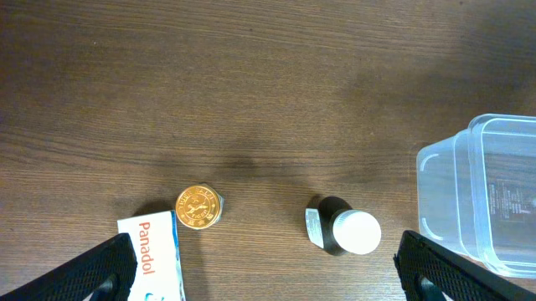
how far is the box @ column 152, row 229 in front of gripper along the direction its pointing
[1] 47 millimeters
[2] 126 millimeters
[3] 77 millimeters
[2] 126 millimeters
How far off are the gripper fingertips from the container @ column 477, row 166?
[1] 1068 millimeters
[2] 215 millimeters
[3] 367 millimeters
[4] 626 millimeters
[2] 215 millimeters
Lateral offset, tool tip to the box @ column 152, row 229?
[1] 110 millimeters left
[2] 110 millimeters right
[1] 110 millimeters left
